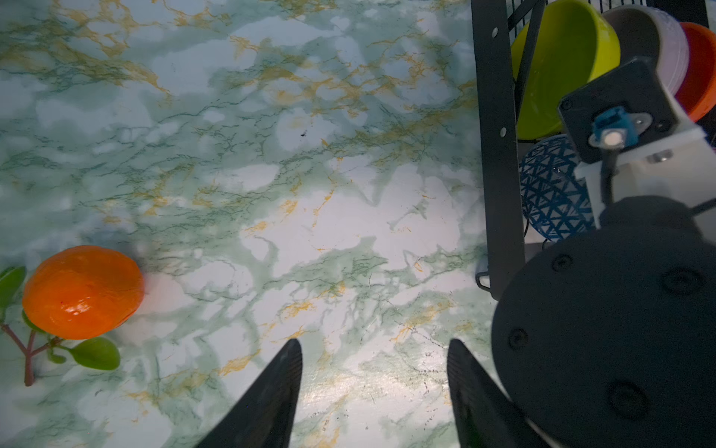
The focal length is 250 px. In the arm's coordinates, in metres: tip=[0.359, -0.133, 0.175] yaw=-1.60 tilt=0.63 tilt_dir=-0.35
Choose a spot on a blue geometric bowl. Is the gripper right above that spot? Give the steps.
Blue geometric bowl: pixel (545, 184)
Where the gripper would land: (333, 286)
Error right in the image ≈ 0.199 m
Error up in the image ≈ 0.092 m
Image right, in the arm's axes = (cos(yaw), sin(yaw)) = (cos(-1.60), sin(-1.60)) = (-0.029, -1.000)
Image up, in the arm's axes = (-sin(yaw), cos(yaw)) = (1.000, -0.029)
Move = error right × image right + error up × image up = 0.199 × (-0.029, -1.000) + 0.092 × (1.000, -0.029) = (0.086, -0.202) m
Target = tip + move = (0.359, -0.133) + (0.086, -0.202) = (0.445, -0.335) m
Distance to move = √(0.086² + (-0.202)²) = 0.220 m
Lined up (within 0.02 m)? 0.220 ≥ 0.02, so no
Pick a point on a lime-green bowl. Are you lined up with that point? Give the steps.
Lime-green bowl: pixel (578, 42)
Where the gripper would land: (333, 286)
Error right in the image ≈ 0.202 m
Error up in the image ≈ 0.203 m
Image right, in the arm's axes = (cos(yaw), sin(yaw)) = (cos(-1.60), sin(-1.60)) = (-0.029, -1.000)
Image up, in the arm's axes = (-sin(yaw), cos(yaw)) = (1.000, -0.029)
Move = error right × image right + error up × image up = 0.202 × (-0.029, -1.000) + 0.203 × (1.000, -0.029) = (0.197, -0.208) m
Target = tip + move = (0.359, -0.133) + (0.197, -0.208) = (0.556, -0.341) m
Distance to move = √(0.197² + (-0.208)²) = 0.286 m
Lined up (within 0.02 m)? 0.286 ≥ 0.02, so no
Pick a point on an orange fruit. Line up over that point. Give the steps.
Orange fruit: pixel (83, 294)
Where the gripper would land: (333, 286)
Error right in the image ≈ -0.173 m
Error up in the image ≈ 0.007 m (measured in the arm's xy plane; from this camera angle, the point appears below the landing spot)
Image right, in the arm's axes = (cos(yaw), sin(yaw)) = (cos(-1.60), sin(-1.60)) = (-0.029, -1.000)
Image up, in the arm's axes = (-sin(yaw), cos(yaw)) = (1.000, -0.029)
Move = error right × image right + error up × image up = -0.173 × (-0.029, -1.000) + 0.007 × (1.000, -0.029) = (0.012, 0.173) m
Target = tip + move = (0.359, -0.133) + (0.012, 0.173) = (0.371, 0.040) m
Distance to move = √(0.012² + 0.173²) = 0.173 m
Already lined up (within 0.02 m)? 0.173 ≥ 0.02, so no
